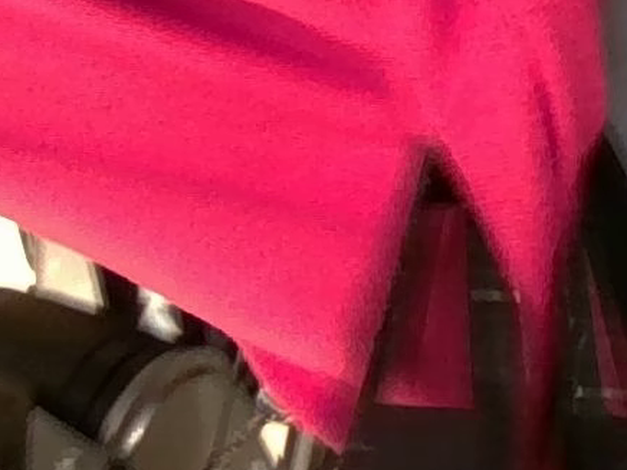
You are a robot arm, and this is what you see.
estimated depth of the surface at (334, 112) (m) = 0.137
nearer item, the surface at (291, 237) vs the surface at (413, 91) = surface at (413, 91)
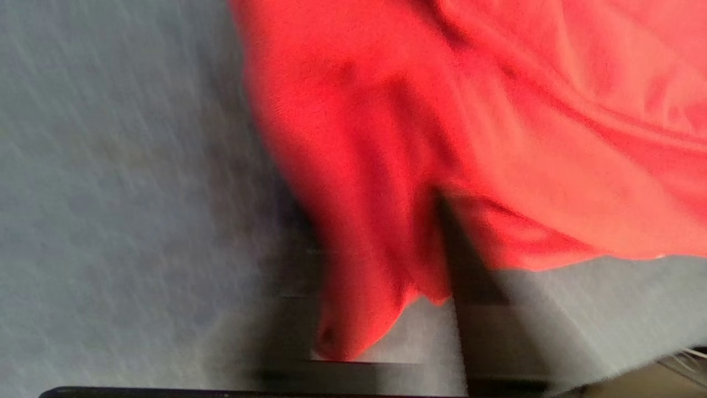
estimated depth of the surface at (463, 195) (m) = 0.117
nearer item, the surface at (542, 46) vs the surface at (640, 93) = surface at (542, 46)
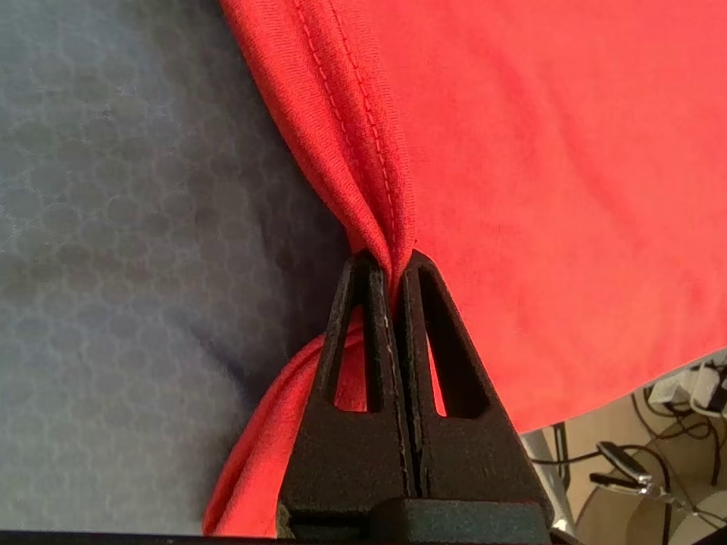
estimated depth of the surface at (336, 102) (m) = 0.111
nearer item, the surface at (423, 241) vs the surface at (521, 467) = surface at (521, 467)
